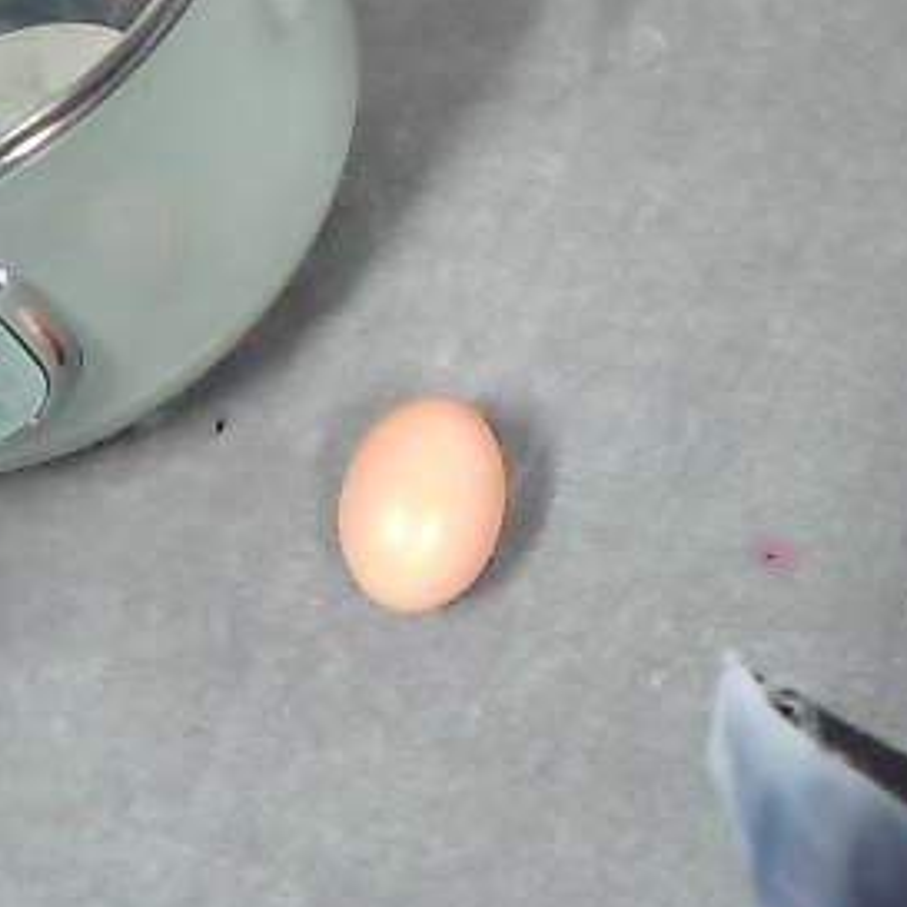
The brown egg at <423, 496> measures 0.042 meters across.
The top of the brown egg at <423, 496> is 0.036 meters above the table.
